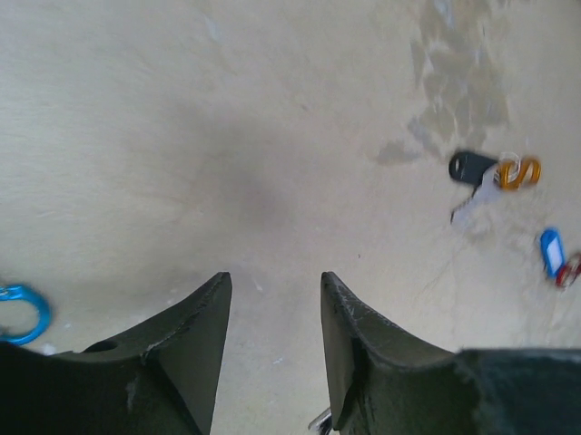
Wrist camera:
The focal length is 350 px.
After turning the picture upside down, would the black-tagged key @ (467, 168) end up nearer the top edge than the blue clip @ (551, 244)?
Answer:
no
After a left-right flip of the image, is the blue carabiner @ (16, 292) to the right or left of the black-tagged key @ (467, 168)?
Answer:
right
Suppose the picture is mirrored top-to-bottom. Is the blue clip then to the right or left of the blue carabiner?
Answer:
right
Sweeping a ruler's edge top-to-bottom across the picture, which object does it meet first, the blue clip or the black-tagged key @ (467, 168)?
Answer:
the black-tagged key
